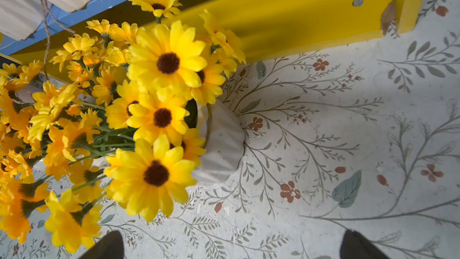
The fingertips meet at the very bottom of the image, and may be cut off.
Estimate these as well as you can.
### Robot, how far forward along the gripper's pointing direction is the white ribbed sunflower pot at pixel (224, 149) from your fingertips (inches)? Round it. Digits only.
5

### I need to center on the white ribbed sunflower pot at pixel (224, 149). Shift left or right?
left

